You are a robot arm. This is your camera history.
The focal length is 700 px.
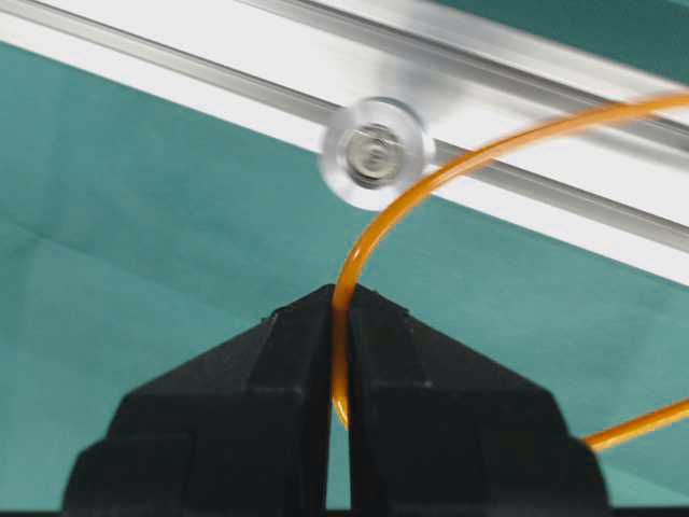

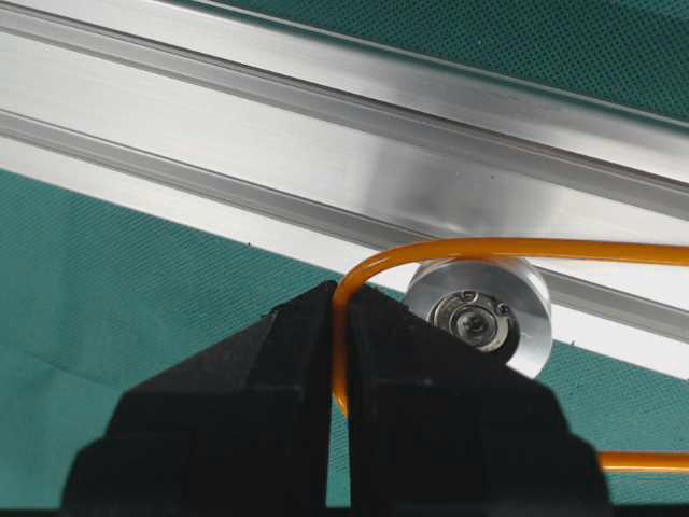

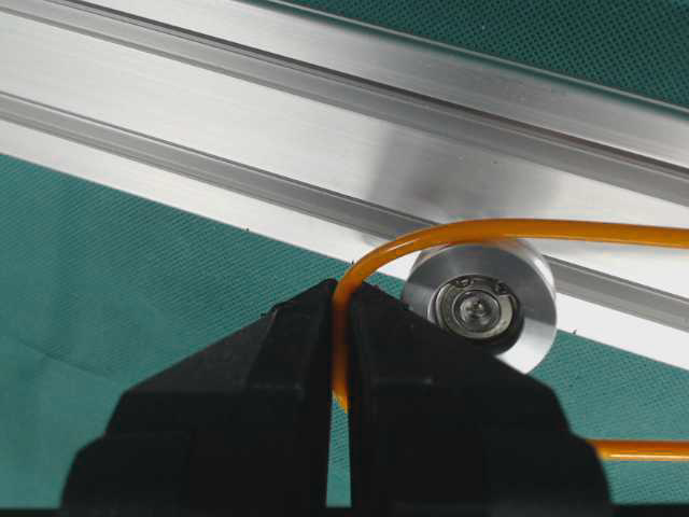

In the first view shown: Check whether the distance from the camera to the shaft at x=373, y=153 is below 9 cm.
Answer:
nope
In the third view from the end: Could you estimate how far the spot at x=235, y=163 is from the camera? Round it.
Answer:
approx. 29 cm
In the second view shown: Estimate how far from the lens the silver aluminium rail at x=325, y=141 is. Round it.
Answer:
approx. 19 cm
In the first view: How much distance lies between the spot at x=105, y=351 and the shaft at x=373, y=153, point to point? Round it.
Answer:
approx. 20 cm
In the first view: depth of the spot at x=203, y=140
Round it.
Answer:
approx. 29 cm
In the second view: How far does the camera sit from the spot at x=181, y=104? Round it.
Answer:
approx. 19 cm
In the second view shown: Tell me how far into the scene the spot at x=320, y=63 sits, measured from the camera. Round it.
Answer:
approx. 18 cm
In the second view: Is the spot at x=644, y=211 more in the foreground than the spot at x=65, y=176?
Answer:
yep
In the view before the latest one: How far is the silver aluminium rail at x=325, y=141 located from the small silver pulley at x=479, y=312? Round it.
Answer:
approx. 7 cm
